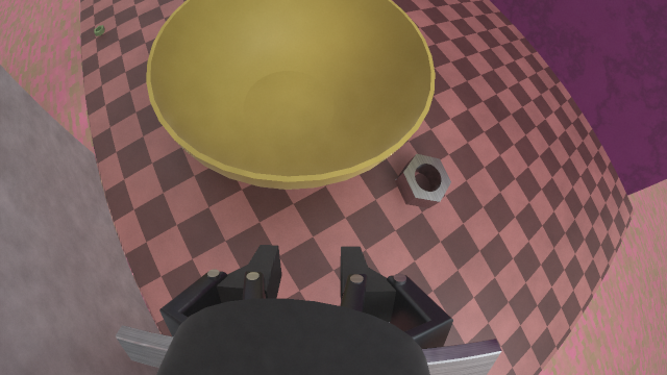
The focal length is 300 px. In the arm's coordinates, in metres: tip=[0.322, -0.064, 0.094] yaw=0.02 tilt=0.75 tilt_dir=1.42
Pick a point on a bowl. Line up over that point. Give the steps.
Bowl: at (290, 86)
Spot straight below the gripper: (299, 271)
Gap right in the image ≈ -0.016 m
Gap up in the image ≈ 0.160 m
Image right, in the arm's axes = (cos(yaw), sin(yaw)) = (cos(0.02), sin(0.02)) = (1.000, 0.020)
Image up, in the arm's axes = (-sin(yaw), cos(yaw)) = (-0.020, 1.000)
Move = gap right × image right + gap up × image up = -0.016 × (1.000, 0.020) + 0.160 × (-0.020, 1.000) = (-0.019, 0.160) m
Goal = tip + move = (0.322, -0.064) + (-0.019, 0.160) = (0.303, 0.096) m
Distance to move = √((-0.019)² + 0.160²) = 0.161 m
Lined up before moving (within 0.02 m)? 0.161 ≥ 0.02, so no
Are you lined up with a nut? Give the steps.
Nut: at (433, 176)
Spot straight below the gripper: (299, 271)
Gap right in the image ≈ 0.112 m
Gap up in the image ≈ 0.080 m
Image right, in the arm's axes = (cos(yaw), sin(yaw)) = (cos(0.02), sin(0.02)) = (1.000, 0.020)
Image up, in the arm's axes = (-sin(yaw), cos(yaw)) = (-0.020, 1.000)
Move = gap right × image right + gap up × image up = 0.112 × (1.000, 0.020) + 0.080 × (-0.020, 1.000) = (0.110, 0.082) m
Goal = tip + move = (0.322, -0.064) + (0.110, 0.082) = (0.432, 0.018) m
Distance to move = √(0.110² + 0.082²) = 0.137 m
Lined up (within 0.02 m)? 0.137 ≥ 0.02, so no
